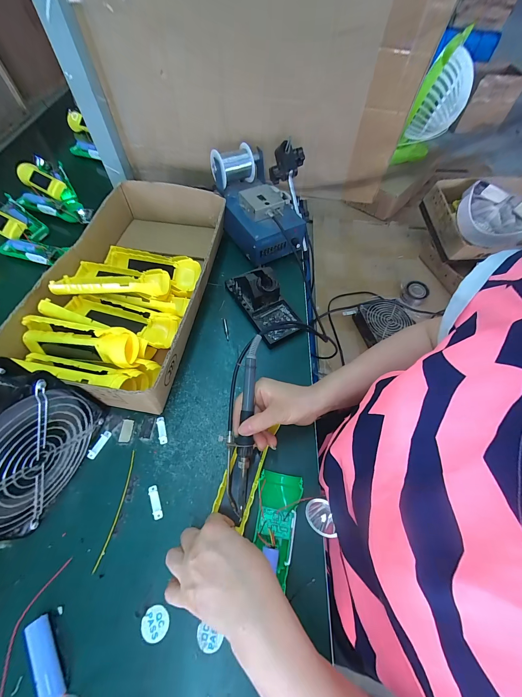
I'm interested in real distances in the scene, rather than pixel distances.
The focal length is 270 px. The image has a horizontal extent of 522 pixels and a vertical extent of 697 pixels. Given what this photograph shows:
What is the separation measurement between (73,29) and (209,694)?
905mm

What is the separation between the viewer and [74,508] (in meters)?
0.33

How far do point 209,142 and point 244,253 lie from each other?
0.896 feet

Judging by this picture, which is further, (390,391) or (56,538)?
(56,538)

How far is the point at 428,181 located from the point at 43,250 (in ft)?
4.56

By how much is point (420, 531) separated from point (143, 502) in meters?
0.30

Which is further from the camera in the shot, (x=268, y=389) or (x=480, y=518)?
(x=268, y=389)

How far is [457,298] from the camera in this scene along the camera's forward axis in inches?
12.95

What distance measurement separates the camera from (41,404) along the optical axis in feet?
0.88

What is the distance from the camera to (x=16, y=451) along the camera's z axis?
25.9cm

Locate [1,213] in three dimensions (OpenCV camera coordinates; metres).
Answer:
(-0.548, -0.283, 0.572)

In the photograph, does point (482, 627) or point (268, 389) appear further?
point (268, 389)

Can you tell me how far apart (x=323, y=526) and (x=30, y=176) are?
96.6 cm

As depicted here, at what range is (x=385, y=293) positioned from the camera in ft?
2.63

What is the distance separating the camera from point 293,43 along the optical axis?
32.1 centimetres

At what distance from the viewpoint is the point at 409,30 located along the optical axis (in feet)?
1.52

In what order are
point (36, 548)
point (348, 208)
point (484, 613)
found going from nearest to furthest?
point (484, 613) < point (36, 548) < point (348, 208)

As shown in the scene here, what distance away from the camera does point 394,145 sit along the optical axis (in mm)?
588

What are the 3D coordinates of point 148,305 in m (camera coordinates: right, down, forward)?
(-0.172, -0.066, 0.415)

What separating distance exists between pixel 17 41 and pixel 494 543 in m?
1.63

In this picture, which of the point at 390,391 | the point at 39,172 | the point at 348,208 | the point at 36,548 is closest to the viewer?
the point at 390,391

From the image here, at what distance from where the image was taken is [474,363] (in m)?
0.21

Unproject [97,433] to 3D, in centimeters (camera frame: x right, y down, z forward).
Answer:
(-22.4, 11.6, 37.1)
